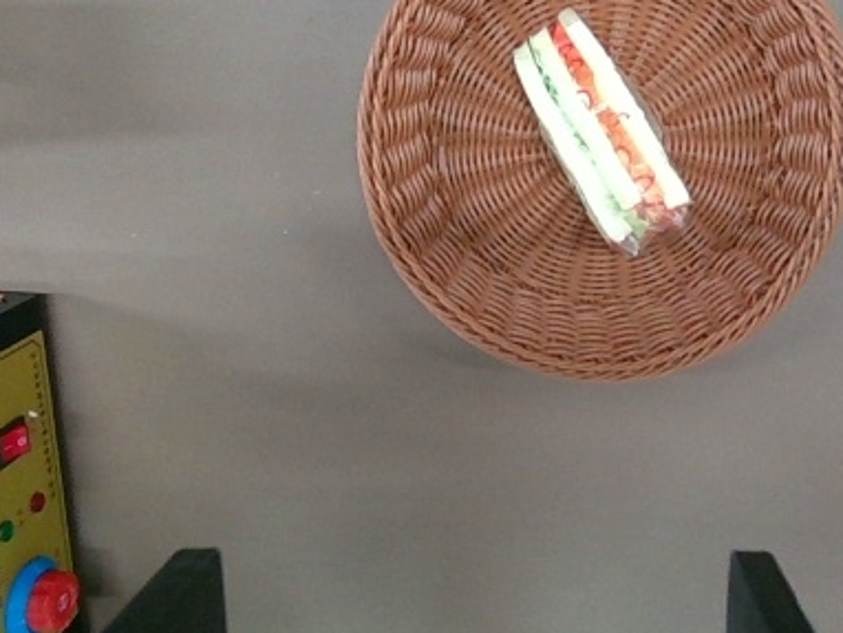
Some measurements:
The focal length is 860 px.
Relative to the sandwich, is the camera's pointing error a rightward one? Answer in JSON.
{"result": "no"}

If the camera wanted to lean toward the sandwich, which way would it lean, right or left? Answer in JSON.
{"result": "right"}

